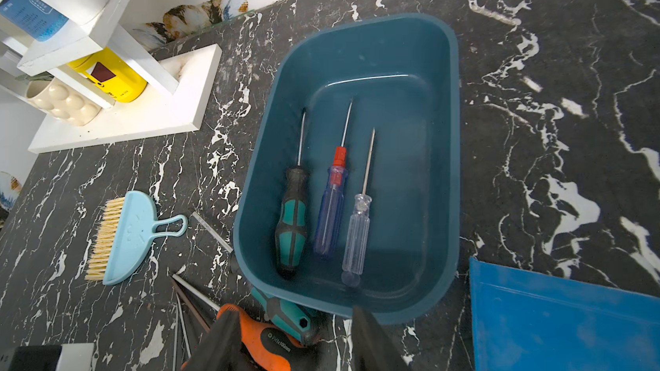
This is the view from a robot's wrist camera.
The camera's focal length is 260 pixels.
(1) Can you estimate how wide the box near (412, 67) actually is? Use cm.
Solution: Something like 16.7 cm.
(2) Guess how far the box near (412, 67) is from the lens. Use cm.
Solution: Somewhere near 28.1 cm.
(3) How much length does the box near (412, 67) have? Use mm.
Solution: Estimated 254 mm.
